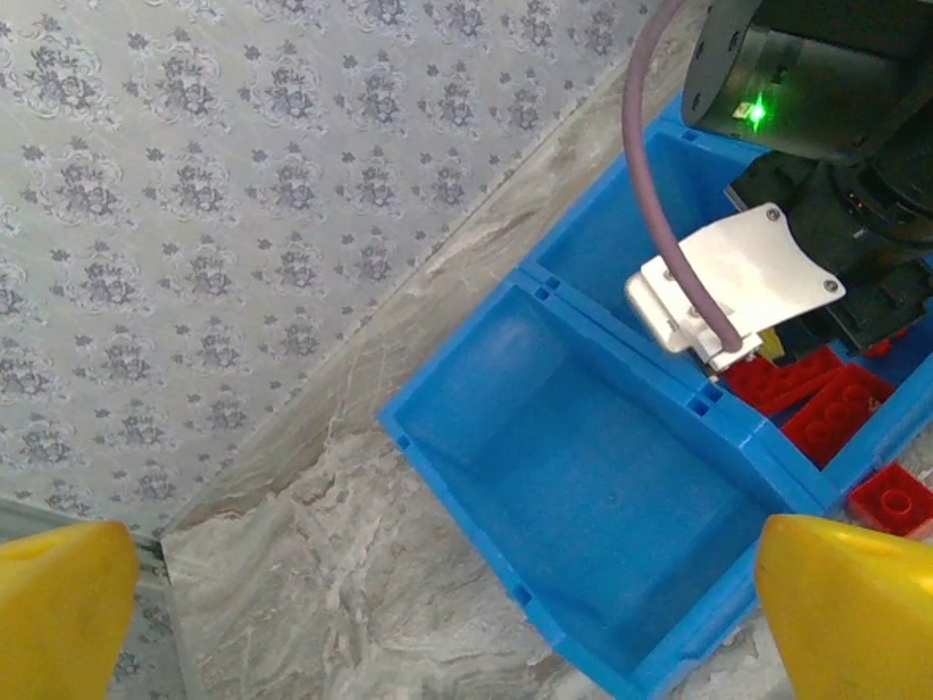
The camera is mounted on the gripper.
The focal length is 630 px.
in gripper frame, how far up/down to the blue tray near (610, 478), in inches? down by 9.1 inches
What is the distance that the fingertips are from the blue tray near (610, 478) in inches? about 15.6 inches
